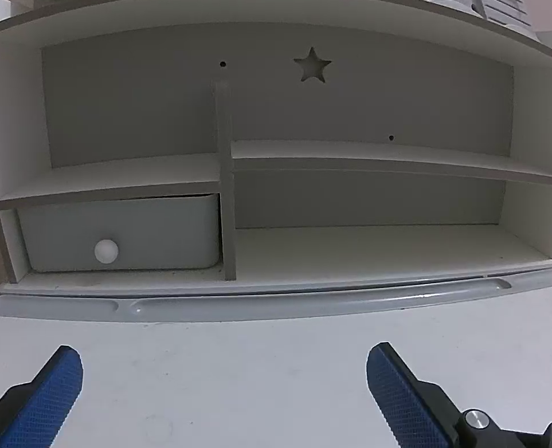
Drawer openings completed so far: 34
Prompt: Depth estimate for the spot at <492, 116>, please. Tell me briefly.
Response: The spot at <492, 116> sits 501 mm from the camera.

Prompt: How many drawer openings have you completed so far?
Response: I have completed 34 drawer openings so far.

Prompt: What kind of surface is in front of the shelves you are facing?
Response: It is a plain white surface with a grey strip along its far edge.

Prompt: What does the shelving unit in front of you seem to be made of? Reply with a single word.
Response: Wood

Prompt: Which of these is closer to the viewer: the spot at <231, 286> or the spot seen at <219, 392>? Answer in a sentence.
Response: Of the spot at <231, 286> and the spot seen at <219, 392>, the one in front from the camera's view is the spot seen at <219, 392>.

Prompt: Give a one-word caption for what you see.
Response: Shelves

